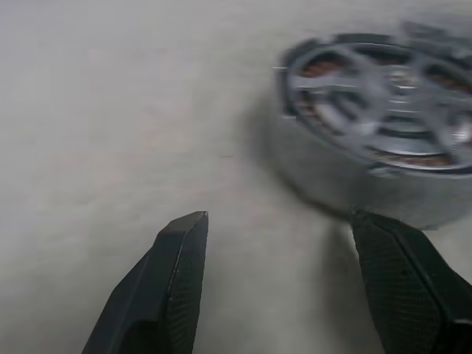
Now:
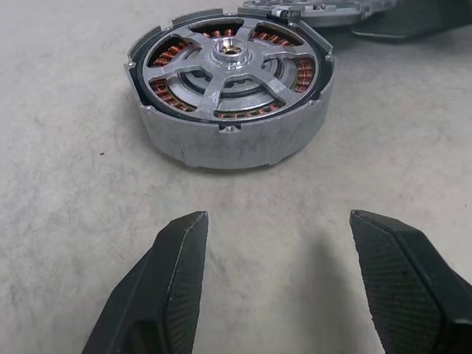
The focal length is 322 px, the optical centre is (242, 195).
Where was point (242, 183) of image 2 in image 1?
hidden
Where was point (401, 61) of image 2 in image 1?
out of view
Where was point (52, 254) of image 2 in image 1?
hidden
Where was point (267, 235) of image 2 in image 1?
hidden
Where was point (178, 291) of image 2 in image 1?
on the gripper
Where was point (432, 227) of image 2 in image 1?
out of view
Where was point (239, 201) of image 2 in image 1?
hidden
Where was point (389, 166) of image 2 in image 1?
out of view
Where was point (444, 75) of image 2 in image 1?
out of view
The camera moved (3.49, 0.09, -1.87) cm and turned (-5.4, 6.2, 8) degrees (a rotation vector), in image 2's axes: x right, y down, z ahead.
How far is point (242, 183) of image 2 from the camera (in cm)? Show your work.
In image 1: hidden, so can't triangulate
Depth by eye ≈ 11.7 cm
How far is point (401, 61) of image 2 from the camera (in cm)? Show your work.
In image 1: out of view, so can't triangulate
Depth by eye ≈ 15.4 cm
